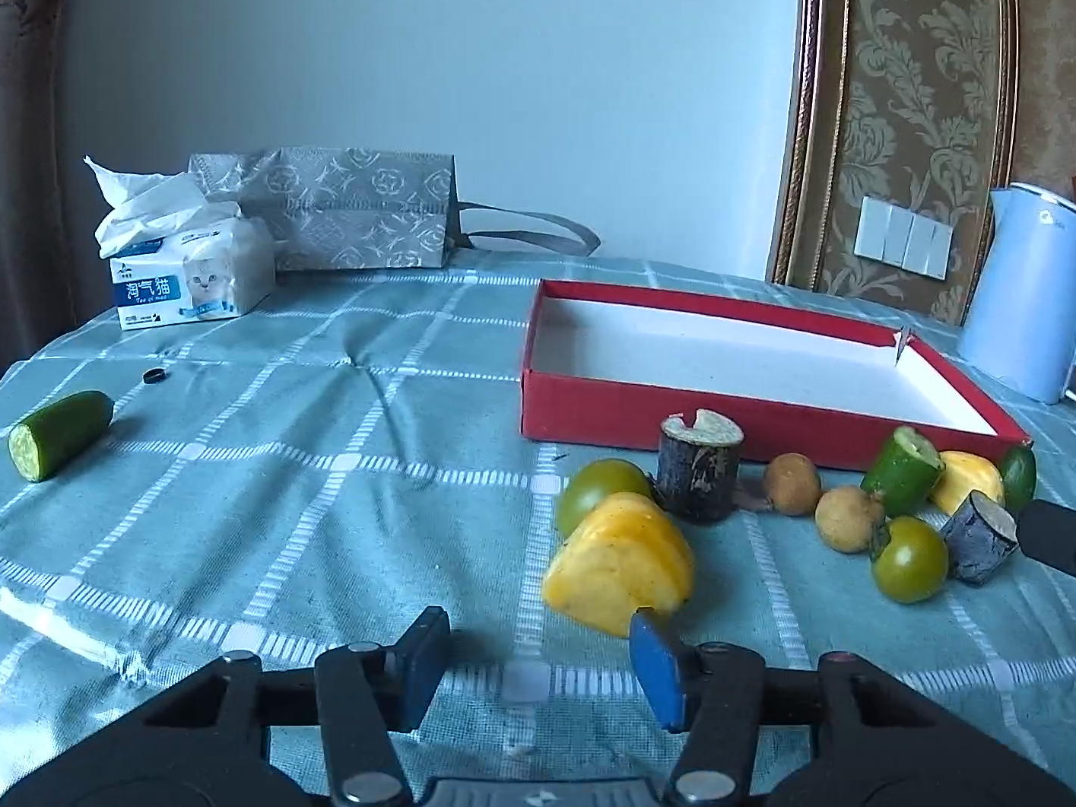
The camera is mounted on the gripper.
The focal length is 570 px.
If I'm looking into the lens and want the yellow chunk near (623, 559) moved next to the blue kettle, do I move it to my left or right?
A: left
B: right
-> A: left
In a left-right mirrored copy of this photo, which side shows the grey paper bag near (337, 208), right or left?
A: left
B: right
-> B: right
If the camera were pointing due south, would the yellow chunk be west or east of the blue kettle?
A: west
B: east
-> B: east
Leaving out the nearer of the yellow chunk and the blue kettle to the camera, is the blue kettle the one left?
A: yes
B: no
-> A: yes
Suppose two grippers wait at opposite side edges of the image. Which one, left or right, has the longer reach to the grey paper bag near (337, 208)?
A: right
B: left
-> A: right
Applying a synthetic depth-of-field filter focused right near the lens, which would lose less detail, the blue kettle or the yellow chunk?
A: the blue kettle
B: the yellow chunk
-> B: the yellow chunk
